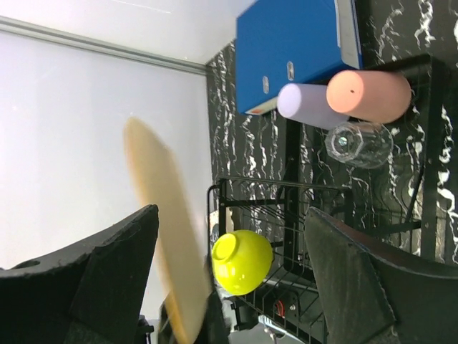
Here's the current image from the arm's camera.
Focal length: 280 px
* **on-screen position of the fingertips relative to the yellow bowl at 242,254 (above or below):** above
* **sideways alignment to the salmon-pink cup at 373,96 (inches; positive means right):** 8.2
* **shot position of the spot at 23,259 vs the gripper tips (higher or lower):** lower
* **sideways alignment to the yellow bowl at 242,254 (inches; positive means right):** 0.7
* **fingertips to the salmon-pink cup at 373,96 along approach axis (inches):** 10.5
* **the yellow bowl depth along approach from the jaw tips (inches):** 4.1
